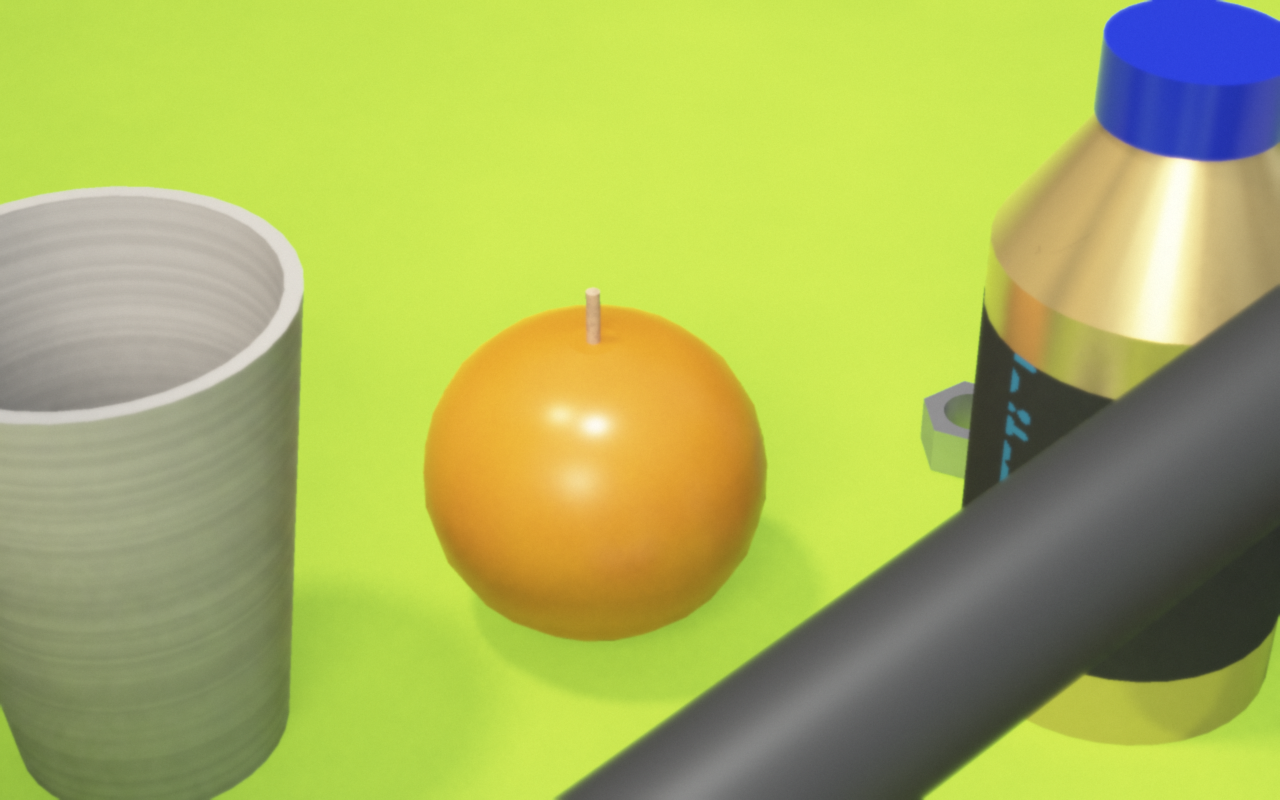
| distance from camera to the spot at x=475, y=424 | 39.2cm |
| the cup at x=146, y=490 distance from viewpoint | 33.5cm |
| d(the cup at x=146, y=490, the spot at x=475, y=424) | 7.3cm |
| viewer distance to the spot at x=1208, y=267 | 34.7cm |
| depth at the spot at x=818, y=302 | 51.2cm |
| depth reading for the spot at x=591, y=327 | 39.3cm |
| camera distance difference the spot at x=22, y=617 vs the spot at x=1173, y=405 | 10.8cm |
